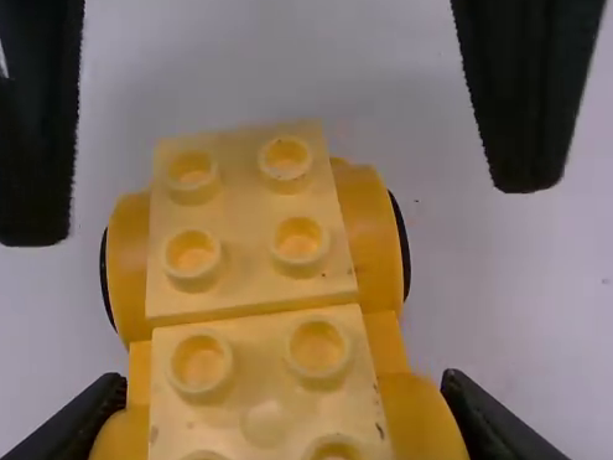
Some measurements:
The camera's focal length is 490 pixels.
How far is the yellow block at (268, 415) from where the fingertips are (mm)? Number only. 32
